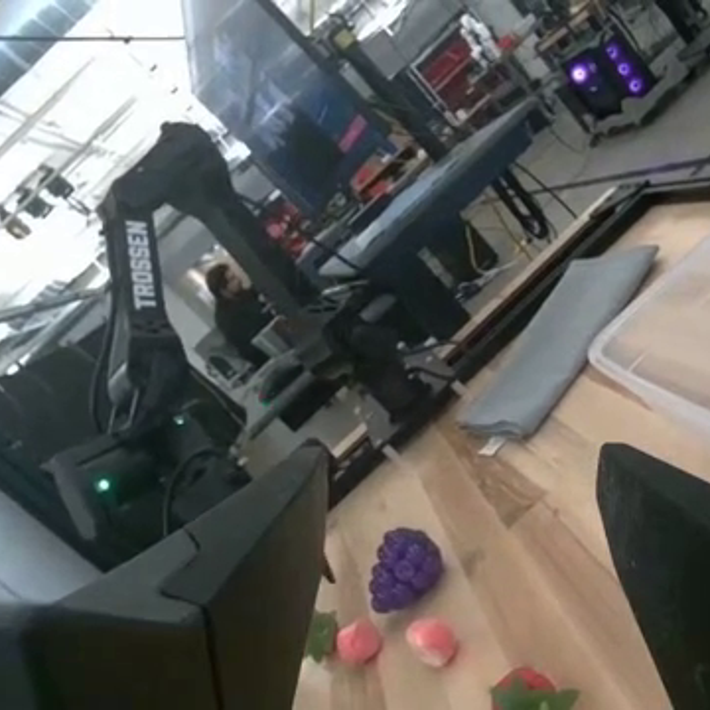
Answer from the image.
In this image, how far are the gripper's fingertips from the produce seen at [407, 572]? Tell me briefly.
Something like 38.2 cm.
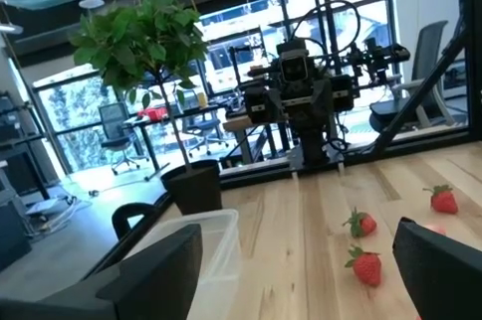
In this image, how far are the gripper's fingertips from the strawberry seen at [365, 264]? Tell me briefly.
Something like 27.7 cm.
